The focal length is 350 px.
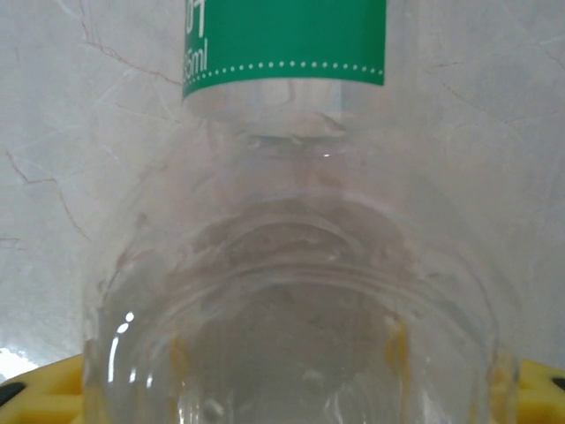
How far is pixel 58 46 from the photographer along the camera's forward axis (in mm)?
89

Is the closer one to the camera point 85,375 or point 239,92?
point 85,375

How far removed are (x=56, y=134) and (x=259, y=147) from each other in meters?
0.054

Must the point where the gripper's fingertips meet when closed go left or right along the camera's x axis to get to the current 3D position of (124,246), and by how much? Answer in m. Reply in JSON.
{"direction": "left", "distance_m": 0.043}

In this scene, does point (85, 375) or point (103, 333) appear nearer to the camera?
point (85, 375)

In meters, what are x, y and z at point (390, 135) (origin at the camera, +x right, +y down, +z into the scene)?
(0.030, -0.021, 0.093)

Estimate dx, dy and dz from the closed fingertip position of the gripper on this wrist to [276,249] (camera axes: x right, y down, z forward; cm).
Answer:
(-0.2, -2.6, -0.1)

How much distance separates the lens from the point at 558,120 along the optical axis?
0.094 m

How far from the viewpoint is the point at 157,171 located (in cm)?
9.3

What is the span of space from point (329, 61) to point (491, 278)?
0.074 m

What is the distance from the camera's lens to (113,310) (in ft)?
0.302

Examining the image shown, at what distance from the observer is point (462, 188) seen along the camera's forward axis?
3.74 inches

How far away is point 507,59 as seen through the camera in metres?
0.093

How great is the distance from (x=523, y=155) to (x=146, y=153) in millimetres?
102

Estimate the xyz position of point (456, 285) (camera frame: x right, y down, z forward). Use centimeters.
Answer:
(5.0, 2.0, 9.7)

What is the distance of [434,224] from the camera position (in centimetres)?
9.5

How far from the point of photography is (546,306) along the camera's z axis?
0.322 ft

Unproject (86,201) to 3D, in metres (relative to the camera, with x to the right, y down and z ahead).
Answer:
(-0.052, -0.003, 0.093)

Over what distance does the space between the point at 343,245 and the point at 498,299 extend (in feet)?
0.158

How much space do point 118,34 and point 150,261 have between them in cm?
6.0

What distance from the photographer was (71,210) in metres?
0.093

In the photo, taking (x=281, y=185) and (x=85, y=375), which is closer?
(x=85, y=375)

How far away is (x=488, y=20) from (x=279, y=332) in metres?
0.100

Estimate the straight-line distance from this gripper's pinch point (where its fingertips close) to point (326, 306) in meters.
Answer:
0.015
